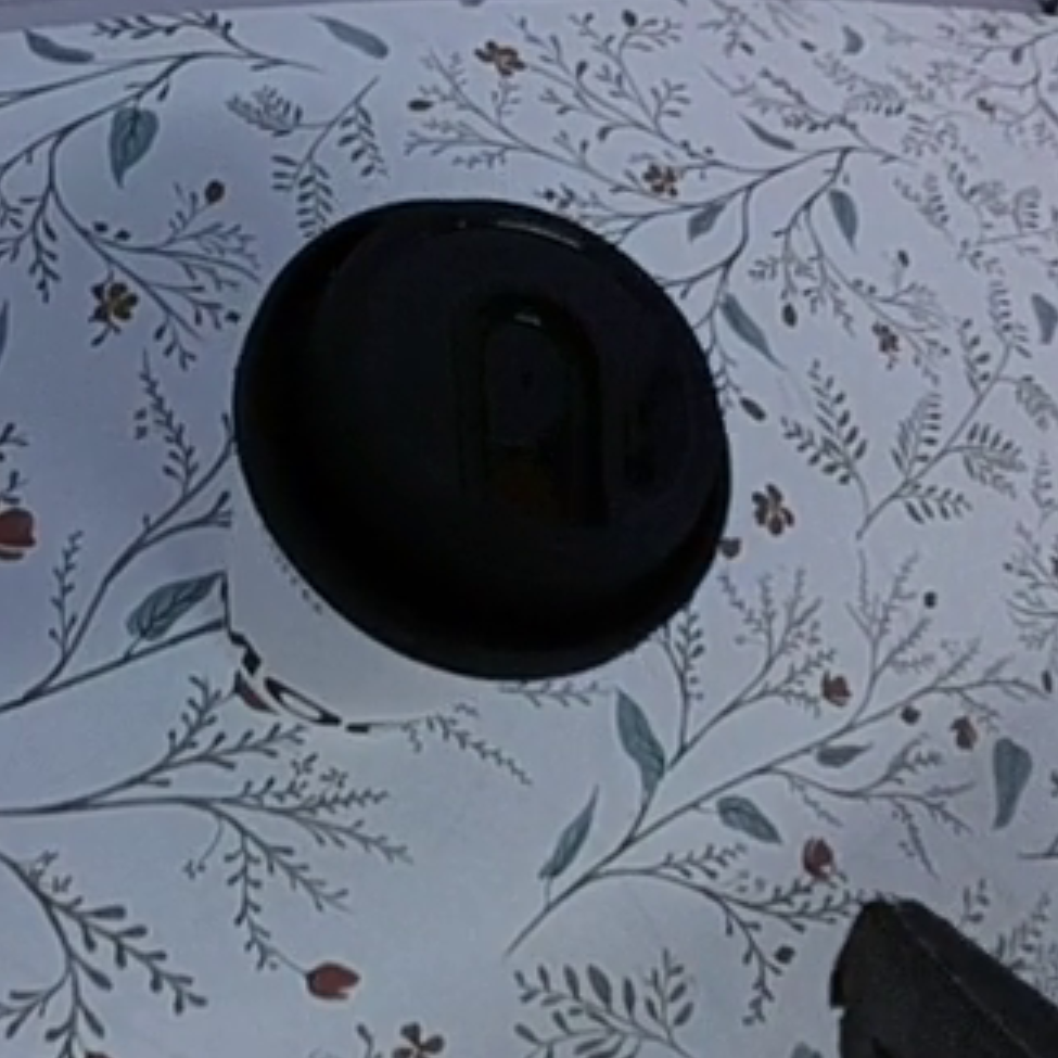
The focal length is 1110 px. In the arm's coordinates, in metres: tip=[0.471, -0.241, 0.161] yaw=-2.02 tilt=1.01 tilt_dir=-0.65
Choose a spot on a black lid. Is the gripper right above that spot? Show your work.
Black lid: pixel (476, 408)
Where the gripper would land: (175, 991)
Error right in the image: about 0.026 m
Error up in the image: about 0.085 m
Image right, in the arm's axes = (cos(yaw), sin(yaw)) = (cos(-2.02), sin(-2.02)) = (-0.434, -0.901)
Image up, in the arm's axes = (-sin(yaw), cos(yaw)) = (0.901, -0.434)
Move = error right * image right + error up * image up = 0.026 * (-0.434, -0.901) + 0.085 * (0.901, -0.434) = (0.065, -0.060) m
Goal = tip + move = (0.471, -0.241) + (0.065, -0.060) = (0.536, -0.301) m
Length of the move = sqrt(0.065^2 + (-0.060)^2) = 0.088 m
Lined up (within 0.02 m)? 0.088 >= 0.02, so no
